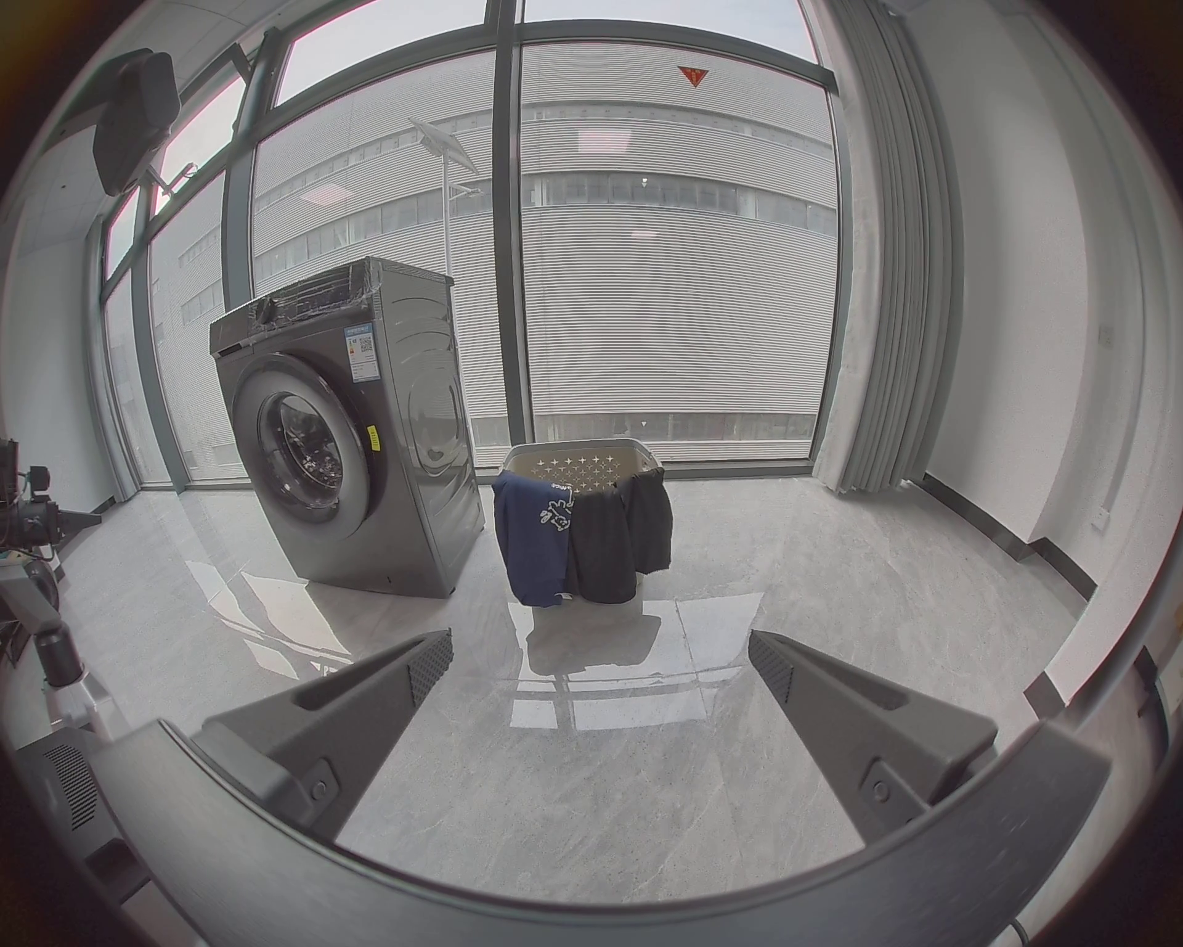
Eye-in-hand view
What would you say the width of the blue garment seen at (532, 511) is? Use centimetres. I'd say 15 cm.
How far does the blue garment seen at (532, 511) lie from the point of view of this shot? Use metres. The camera is 0.65 m from the blue garment seen at (532, 511).
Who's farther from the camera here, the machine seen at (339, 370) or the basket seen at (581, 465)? Farther: the basket
